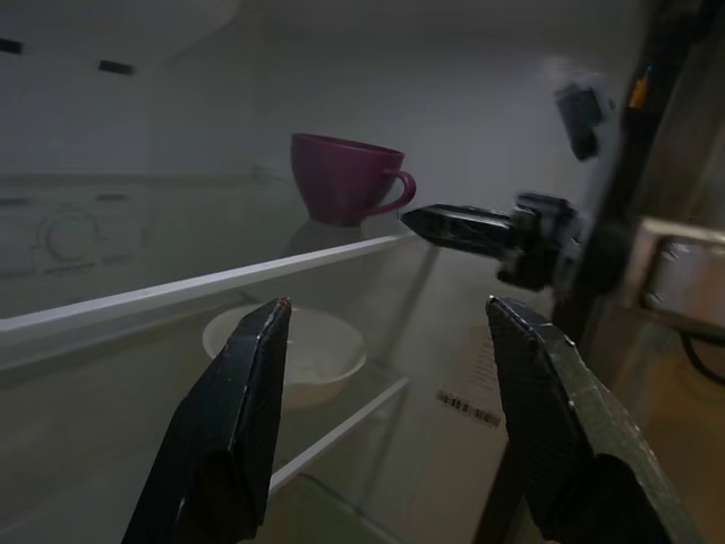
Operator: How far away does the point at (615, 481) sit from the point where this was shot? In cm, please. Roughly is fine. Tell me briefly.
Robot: It's roughly 6 centimeters from the lens.
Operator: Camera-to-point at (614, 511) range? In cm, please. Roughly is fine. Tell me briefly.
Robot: Roughly 6 centimeters.
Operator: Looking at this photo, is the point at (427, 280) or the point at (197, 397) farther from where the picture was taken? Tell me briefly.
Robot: The point at (427, 280) is further.
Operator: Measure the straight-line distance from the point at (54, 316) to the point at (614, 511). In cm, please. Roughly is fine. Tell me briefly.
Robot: Close to 17 centimeters.
